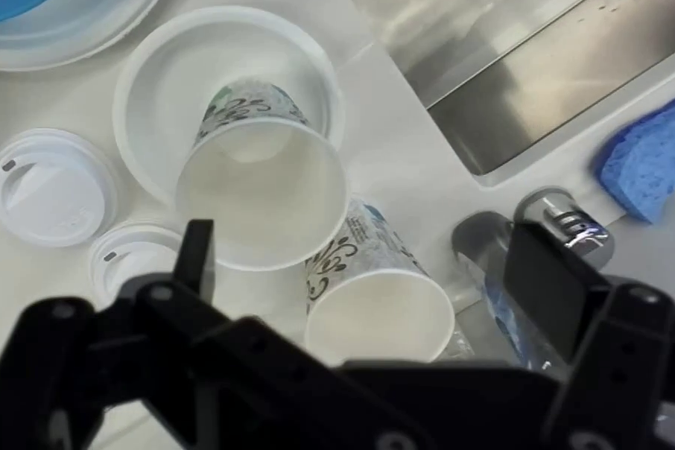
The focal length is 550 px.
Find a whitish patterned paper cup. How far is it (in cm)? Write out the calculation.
Location: (380, 309)
Opposite edges: (307, 281), (434, 281)
Size in the image = 434 − 307 = 127 px
Real size ≈ 7.5 cm
Depth = focal length × real size ÷ size in the image = 550 × 7.5 ÷ 127 = 32.5 cm
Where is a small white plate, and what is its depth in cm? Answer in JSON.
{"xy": [220, 45], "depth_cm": 34.8}
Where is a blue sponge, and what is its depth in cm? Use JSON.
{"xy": [667, 149], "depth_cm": 38.8}
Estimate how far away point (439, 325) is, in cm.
32.4
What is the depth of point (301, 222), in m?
0.306
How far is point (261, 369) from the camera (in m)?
0.085
